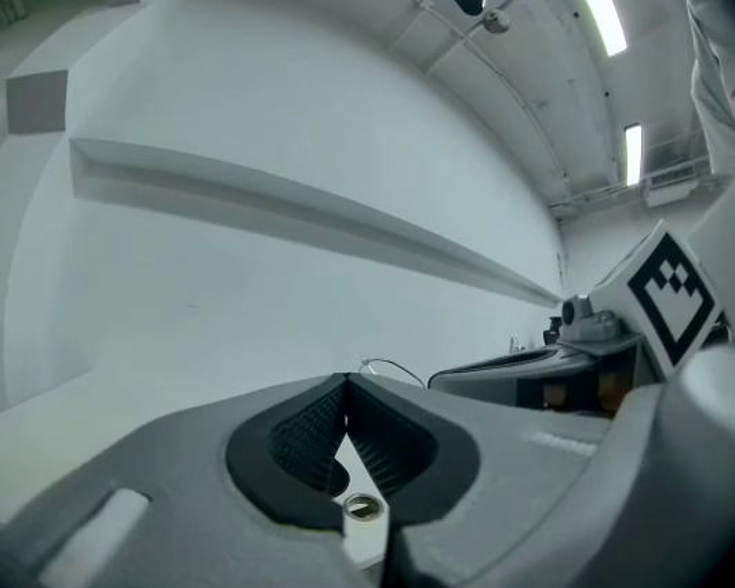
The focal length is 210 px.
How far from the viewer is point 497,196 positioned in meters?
1.45

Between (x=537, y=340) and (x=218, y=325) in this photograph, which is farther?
(x=537, y=340)

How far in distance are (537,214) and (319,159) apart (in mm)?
2964

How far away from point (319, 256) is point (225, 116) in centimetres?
60.4

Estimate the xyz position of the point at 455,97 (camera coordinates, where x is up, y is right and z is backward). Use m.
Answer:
(1.801, 0.868, -1.385)

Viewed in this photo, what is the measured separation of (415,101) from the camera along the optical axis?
1.01m

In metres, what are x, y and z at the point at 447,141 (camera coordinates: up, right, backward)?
(0.989, 0.547, -1.125)

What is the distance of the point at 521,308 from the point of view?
6.272ft

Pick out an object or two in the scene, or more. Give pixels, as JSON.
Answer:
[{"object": "thin wire", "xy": [392, 362]}]

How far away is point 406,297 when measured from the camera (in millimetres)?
1012

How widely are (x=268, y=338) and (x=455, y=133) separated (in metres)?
1.76

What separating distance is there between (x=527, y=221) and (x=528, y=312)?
39.13 inches

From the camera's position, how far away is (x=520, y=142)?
5.959ft

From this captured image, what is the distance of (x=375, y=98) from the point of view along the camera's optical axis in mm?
813

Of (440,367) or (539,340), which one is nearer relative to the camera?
(440,367)

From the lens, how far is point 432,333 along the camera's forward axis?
1.11 metres

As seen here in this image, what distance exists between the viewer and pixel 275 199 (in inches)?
27.04

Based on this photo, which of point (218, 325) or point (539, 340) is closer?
point (218, 325)
